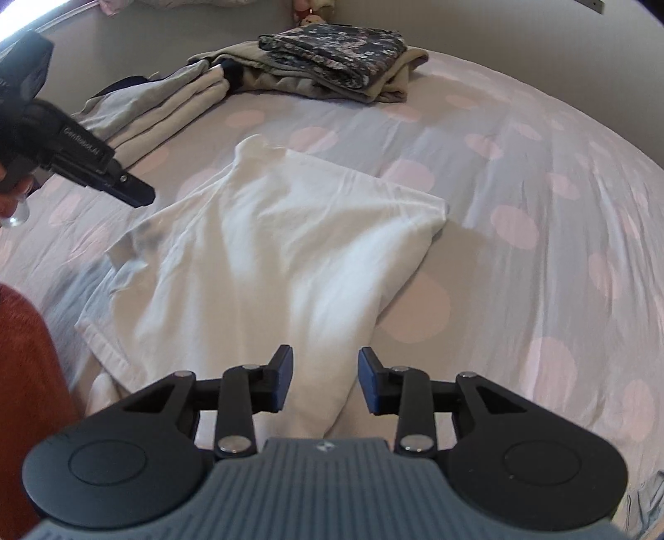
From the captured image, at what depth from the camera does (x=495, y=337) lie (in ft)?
0.804

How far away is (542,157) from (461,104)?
199 millimetres

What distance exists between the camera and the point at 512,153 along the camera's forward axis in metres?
0.418

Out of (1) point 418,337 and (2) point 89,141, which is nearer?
(2) point 89,141

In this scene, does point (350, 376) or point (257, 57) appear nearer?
point (350, 376)

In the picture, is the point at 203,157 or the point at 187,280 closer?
the point at 187,280

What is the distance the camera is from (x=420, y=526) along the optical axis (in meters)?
0.036

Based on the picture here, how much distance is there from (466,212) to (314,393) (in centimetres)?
26.4

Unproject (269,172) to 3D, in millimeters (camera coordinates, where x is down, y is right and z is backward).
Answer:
(-131, -67, -351)

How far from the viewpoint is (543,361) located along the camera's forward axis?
0.228 m

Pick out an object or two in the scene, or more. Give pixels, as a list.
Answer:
- orange-red sleeve (29, 374)

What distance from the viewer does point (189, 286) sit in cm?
26.9

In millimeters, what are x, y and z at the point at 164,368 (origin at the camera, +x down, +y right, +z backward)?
(70, -134, -227)

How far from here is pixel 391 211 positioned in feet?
0.997

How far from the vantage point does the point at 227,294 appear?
26.7 centimetres

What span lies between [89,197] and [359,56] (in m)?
0.534

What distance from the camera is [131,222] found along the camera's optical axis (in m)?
0.342

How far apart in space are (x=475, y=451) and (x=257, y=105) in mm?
604
